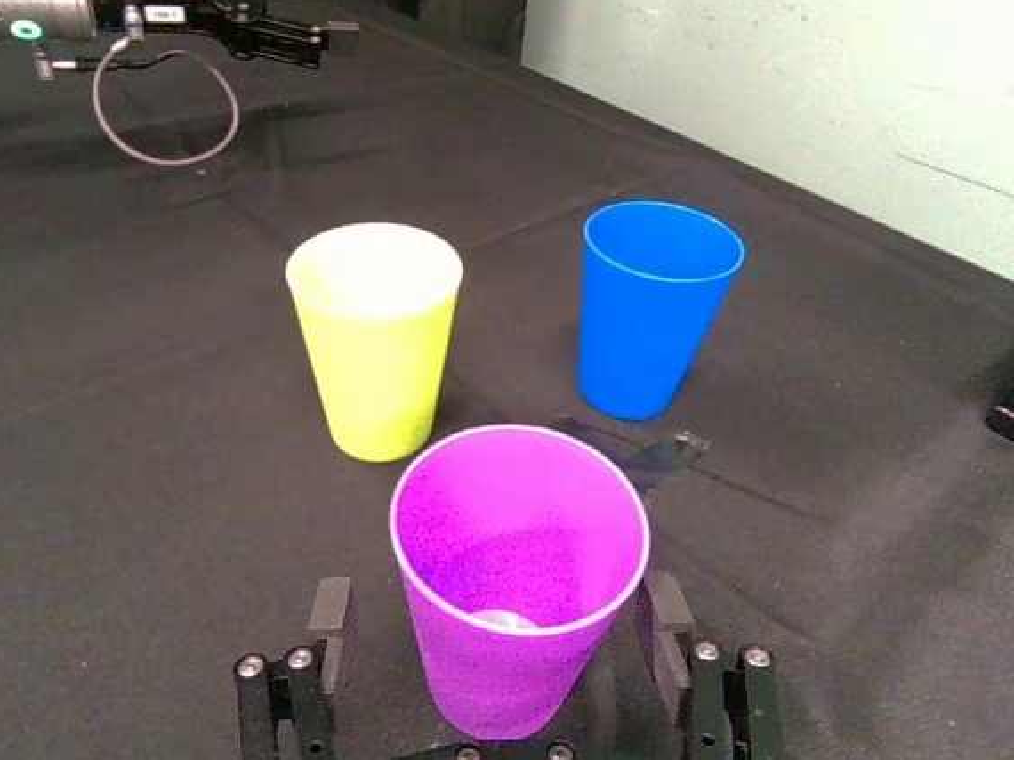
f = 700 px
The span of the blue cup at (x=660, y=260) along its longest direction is 9.4 centimetres.
